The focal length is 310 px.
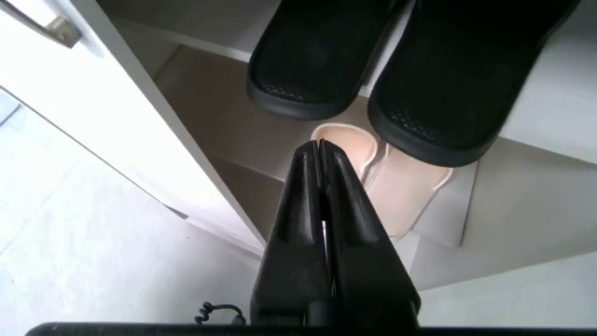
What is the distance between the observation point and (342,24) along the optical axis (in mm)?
253

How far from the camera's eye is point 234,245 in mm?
759

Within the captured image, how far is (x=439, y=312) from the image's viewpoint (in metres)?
0.62

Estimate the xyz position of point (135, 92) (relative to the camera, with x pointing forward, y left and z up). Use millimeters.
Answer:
(282, 149, 69)

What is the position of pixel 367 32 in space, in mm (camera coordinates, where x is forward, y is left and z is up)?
(246, -58, 109)

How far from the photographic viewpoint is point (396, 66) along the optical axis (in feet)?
0.77

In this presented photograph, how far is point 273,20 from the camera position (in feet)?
0.89

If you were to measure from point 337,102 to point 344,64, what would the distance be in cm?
3.5

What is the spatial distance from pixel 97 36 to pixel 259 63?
119 mm

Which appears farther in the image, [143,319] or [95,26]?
[143,319]

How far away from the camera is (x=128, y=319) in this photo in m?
0.73

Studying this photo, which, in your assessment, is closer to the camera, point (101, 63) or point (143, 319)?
point (101, 63)

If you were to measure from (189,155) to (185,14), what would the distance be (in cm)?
15.8

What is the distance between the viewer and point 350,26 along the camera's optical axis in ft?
0.82

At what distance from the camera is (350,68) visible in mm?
233

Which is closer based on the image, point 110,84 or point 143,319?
point 110,84

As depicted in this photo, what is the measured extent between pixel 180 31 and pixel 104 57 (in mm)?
71
